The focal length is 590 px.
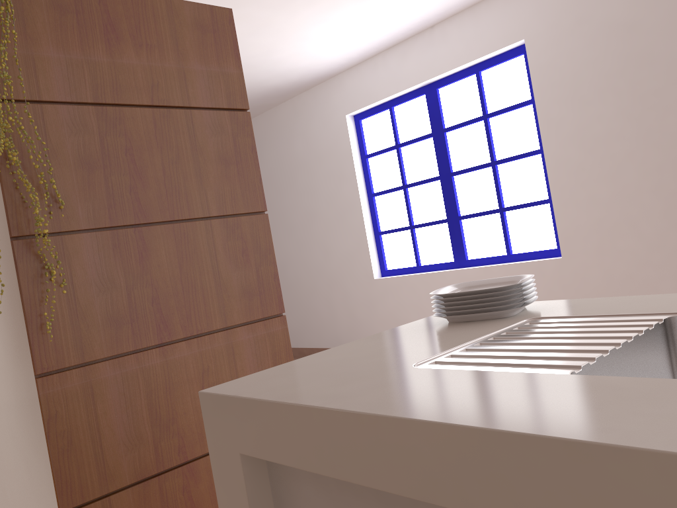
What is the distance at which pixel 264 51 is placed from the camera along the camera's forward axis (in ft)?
13.7

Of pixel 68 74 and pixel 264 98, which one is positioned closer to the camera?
pixel 68 74

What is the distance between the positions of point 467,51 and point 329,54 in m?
1.05

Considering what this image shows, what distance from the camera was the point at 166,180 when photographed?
79.0 inches

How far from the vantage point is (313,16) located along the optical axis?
3.73 metres

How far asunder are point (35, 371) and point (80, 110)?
80 cm

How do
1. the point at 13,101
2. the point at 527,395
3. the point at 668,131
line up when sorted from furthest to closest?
the point at 668,131 > the point at 13,101 > the point at 527,395

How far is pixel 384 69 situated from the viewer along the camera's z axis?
15.3 ft

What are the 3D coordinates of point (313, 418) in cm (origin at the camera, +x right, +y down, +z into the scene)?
(-4, 23, 82)

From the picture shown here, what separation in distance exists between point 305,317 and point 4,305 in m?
4.09

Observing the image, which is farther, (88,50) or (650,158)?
(650,158)

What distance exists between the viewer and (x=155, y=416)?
6.20ft

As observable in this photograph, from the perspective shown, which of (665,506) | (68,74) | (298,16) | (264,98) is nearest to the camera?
(665,506)

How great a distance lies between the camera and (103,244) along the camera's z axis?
6.04 feet

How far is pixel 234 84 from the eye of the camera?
7.34ft

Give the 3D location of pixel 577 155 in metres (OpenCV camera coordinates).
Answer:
(1.48, -0.61, 3.63)

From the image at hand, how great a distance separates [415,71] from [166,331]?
3.20m

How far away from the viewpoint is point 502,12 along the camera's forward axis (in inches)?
152

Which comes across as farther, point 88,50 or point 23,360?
point 88,50

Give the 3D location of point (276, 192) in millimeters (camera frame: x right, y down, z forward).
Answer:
(-623, -616, 5908)

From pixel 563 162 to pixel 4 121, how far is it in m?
3.12

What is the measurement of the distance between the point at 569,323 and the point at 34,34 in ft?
5.60

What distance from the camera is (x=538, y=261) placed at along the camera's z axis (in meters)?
3.91
